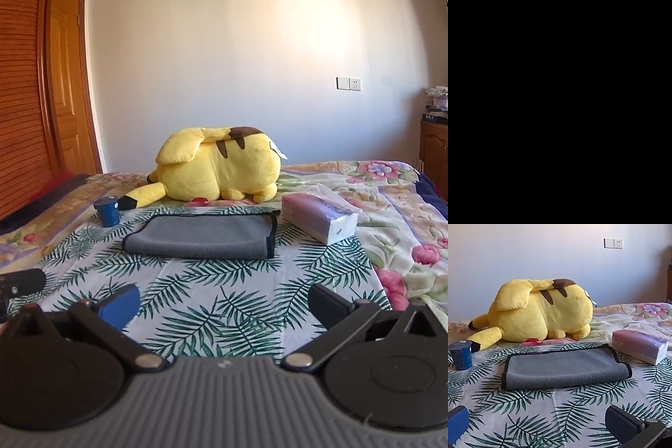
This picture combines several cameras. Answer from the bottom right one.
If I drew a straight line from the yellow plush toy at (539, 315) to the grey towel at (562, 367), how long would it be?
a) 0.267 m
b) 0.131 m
a)
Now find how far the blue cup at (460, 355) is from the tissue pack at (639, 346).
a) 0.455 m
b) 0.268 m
a)
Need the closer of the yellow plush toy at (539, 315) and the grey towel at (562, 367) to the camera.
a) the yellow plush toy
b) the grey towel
b)
